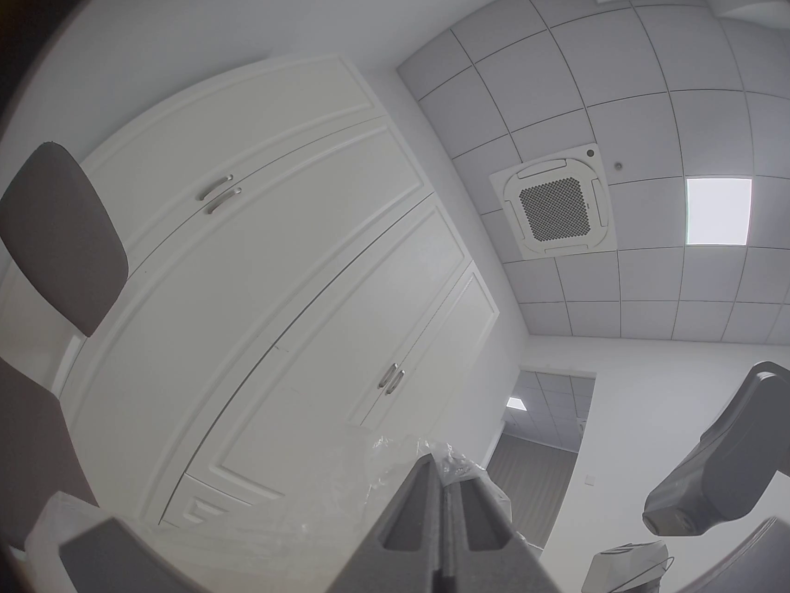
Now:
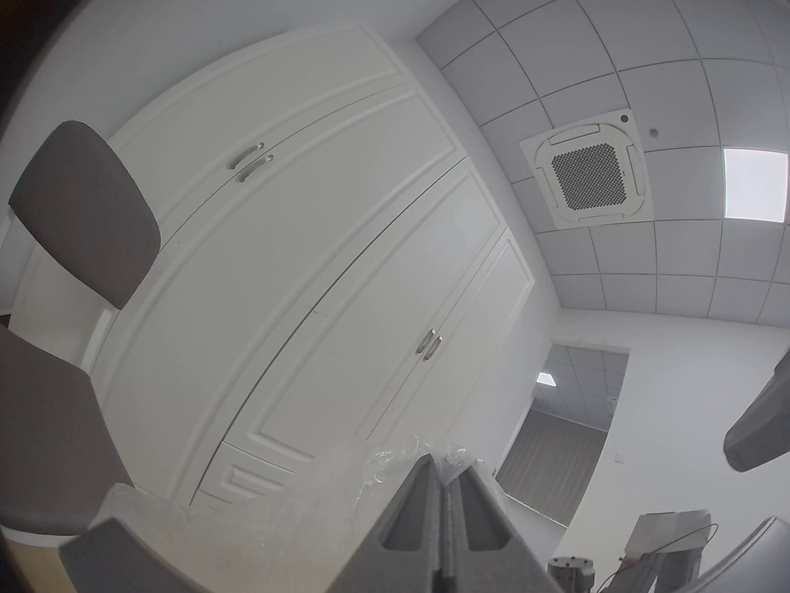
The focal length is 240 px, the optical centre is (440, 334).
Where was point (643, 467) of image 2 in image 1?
[614, 488]
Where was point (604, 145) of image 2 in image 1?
[569, 179]
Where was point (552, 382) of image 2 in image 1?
[522, 407]
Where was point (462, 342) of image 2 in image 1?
[426, 374]
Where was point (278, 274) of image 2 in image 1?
[241, 308]
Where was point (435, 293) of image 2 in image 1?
[398, 327]
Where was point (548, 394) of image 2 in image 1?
[519, 418]
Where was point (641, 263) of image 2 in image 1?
[605, 291]
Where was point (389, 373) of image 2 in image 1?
[351, 407]
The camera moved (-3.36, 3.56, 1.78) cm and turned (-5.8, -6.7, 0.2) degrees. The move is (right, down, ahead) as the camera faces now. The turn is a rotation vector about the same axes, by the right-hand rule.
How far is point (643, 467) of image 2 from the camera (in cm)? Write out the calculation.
Match in image 1: (614, 488)
Lens distortion: too large to triangulate
Depth by eye ≈ 147.8 cm
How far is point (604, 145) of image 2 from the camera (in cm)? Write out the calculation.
Match in image 1: (569, 179)
Lens distortion: too large to triangulate
Depth by eye ≈ 119.6 cm
